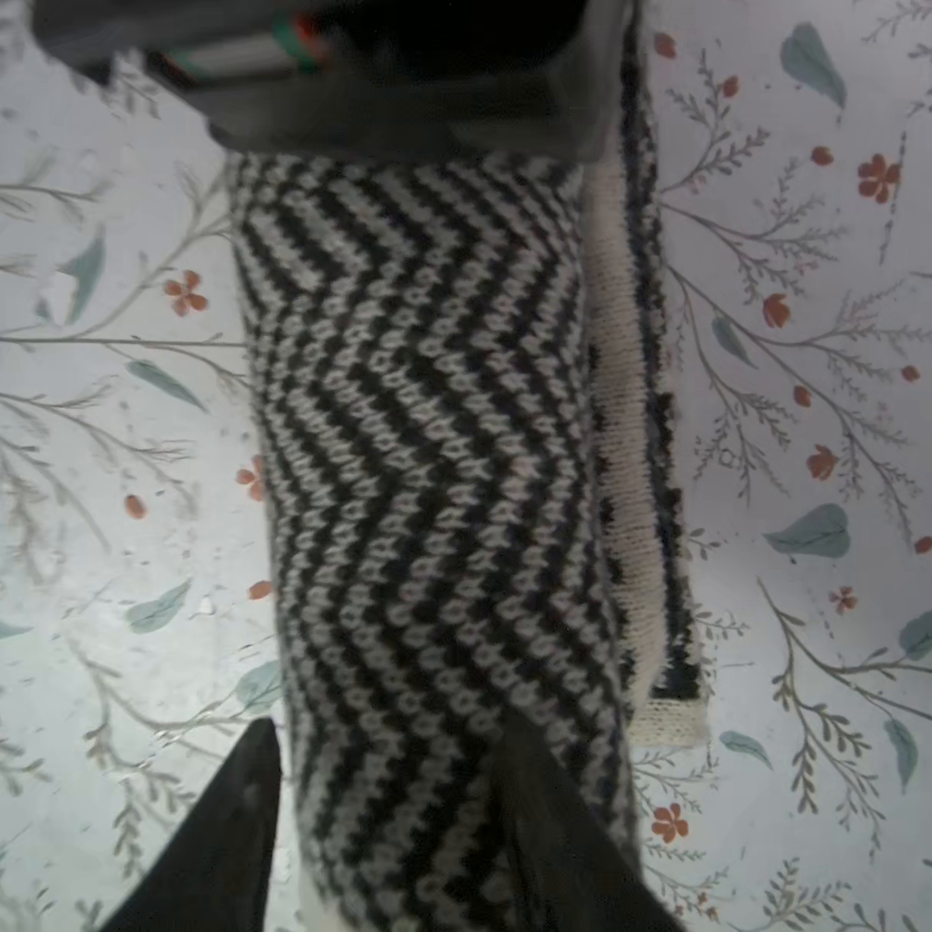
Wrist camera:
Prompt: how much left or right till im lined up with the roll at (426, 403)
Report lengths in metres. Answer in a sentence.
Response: Centering the tool tip on the roll at (426, 403) calls for a sideways translation of 0.007m right.

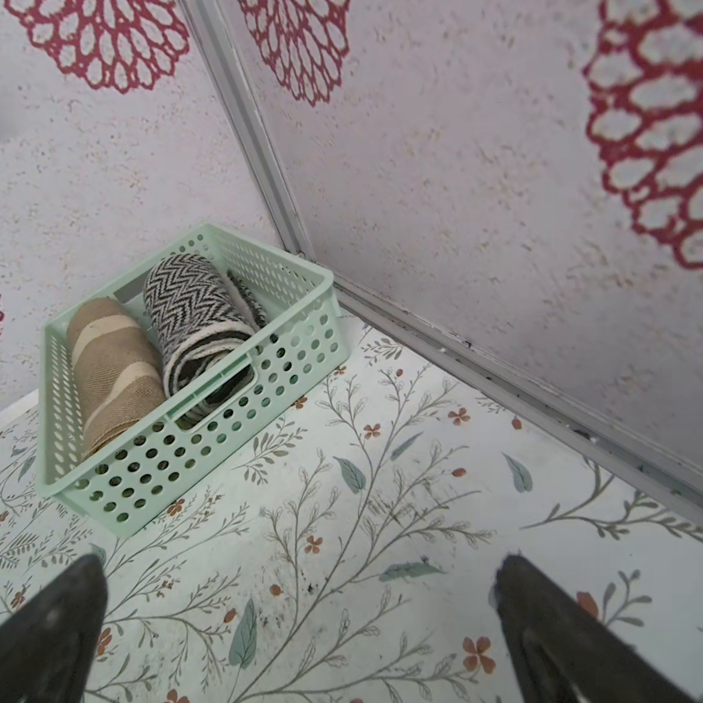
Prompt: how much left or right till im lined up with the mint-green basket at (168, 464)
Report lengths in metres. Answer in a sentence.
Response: Centering the tool tip on the mint-green basket at (168, 464) calls for a sideways translation of 0.105m left.

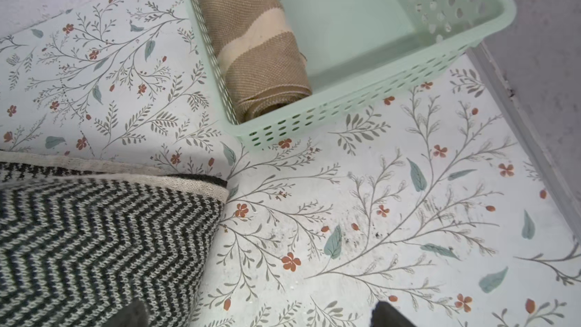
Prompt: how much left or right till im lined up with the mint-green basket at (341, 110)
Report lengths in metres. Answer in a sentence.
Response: Centering the tool tip on the mint-green basket at (341, 110) calls for a sideways translation of 0.086m right.

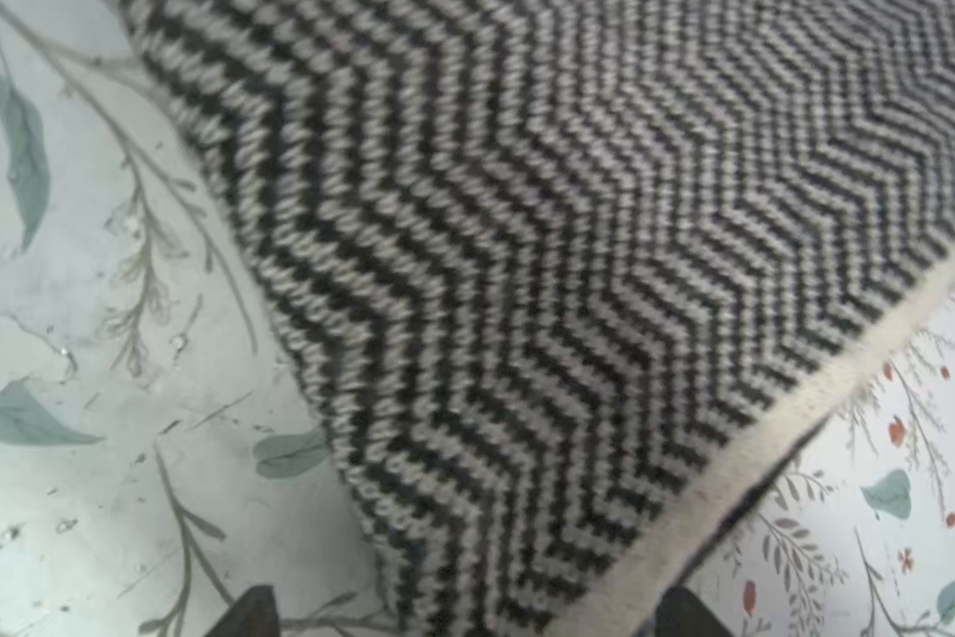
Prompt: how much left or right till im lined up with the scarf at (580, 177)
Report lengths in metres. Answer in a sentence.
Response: Centering the tool tip on the scarf at (580, 177) calls for a sideways translation of 0.031m right.

